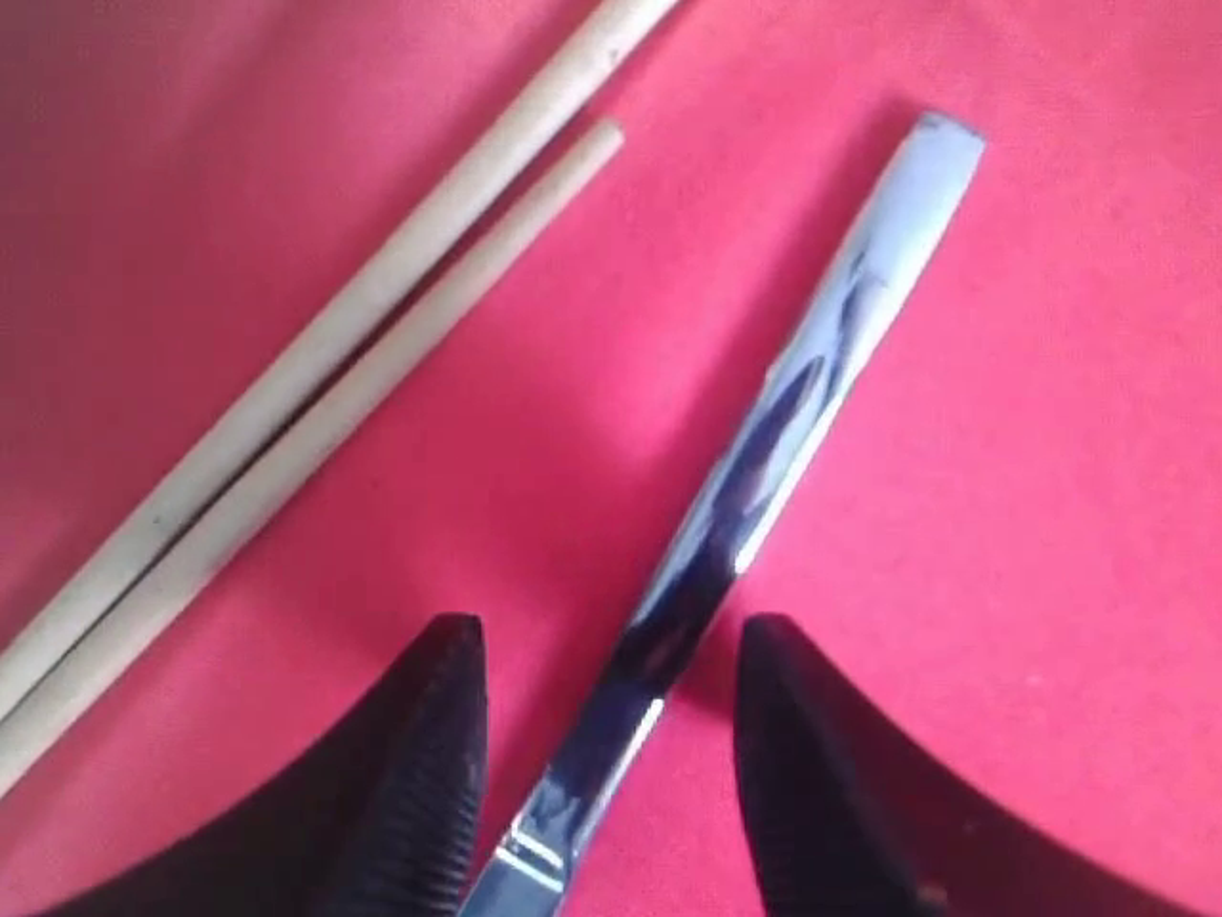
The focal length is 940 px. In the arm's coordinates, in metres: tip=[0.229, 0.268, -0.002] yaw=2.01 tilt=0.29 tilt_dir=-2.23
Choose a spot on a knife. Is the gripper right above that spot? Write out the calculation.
Knife: pixel (753, 461)
Going straight down, the gripper lands at: (627, 655)
Gap right in the image ≈ 0.016 m
Gap up in the image ≈ 0.028 m
Image right, in the arm's axes = (cos(yaw), sin(yaw)) = (cos(2.01), sin(2.01)) = (-0.425, 0.905)
Image up, in the arm's axes = (-sin(yaw), cos(yaw)) = (-0.905, -0.425)
Move = gap right × image right + gap up × image up = 0.016 × (-0.425, 0.905) + 0.028 × (-0.905, -0.425) = (-0.032, 0.003) m
New position = tip + move = (0.229, 0.268) + (-0.032, 0.003) = (0.197, 0.271) m
Distance to move = √((-0.032)² + 0.003²) = 0.032 m
Lined up (within 0.02 m)? 0.032 ≥ 0.02, so no
